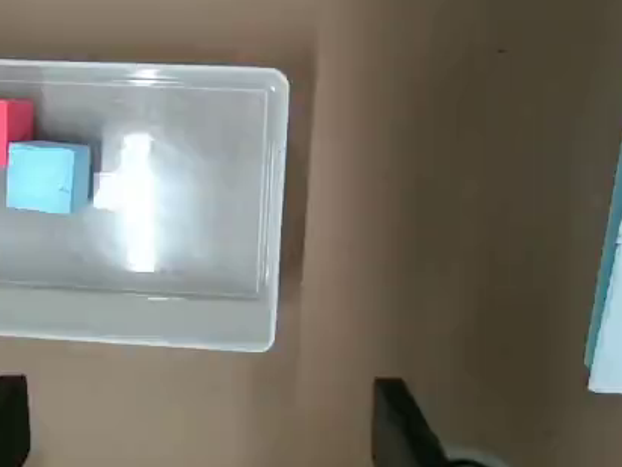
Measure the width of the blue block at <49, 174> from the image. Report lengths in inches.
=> 2.9 in.
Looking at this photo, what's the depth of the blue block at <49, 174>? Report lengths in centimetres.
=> 53.6 cm.
